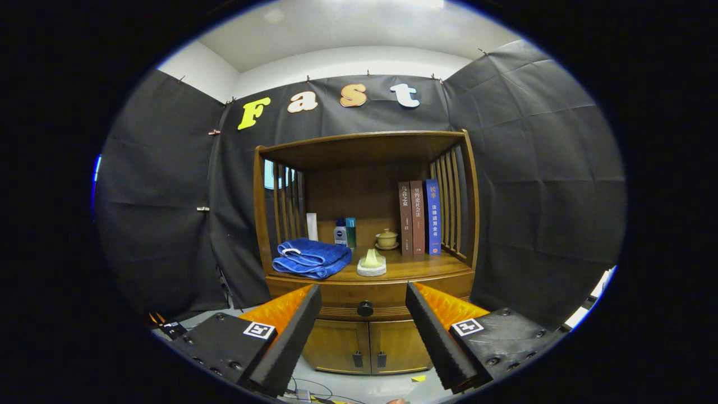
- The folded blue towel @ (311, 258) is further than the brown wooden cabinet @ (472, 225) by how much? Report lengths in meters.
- Roughly 0.066 m.
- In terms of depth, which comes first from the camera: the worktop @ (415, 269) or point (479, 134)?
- The worktop @ (415, 269).
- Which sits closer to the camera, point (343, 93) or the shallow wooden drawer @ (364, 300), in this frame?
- The shallow wooden drawer @ (364, 300).
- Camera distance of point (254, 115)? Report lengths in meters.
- Roughly 1.071 m.
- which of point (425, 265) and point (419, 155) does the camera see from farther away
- Point (419, 155).
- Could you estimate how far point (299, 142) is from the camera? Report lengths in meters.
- Roughly 0.401 m.
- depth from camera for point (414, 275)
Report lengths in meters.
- Roughly 0.404 m.
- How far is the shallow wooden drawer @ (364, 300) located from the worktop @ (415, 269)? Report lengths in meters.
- Roughly 0.162 m.
